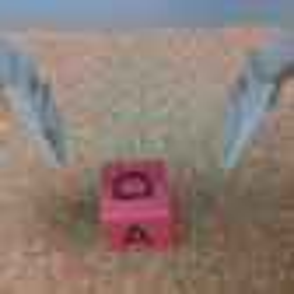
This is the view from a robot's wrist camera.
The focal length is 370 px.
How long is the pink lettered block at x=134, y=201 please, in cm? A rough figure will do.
5 centimeters.

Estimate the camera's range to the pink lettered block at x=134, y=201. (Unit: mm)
177 millimeters.

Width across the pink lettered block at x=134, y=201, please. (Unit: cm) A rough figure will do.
3 centimeters.

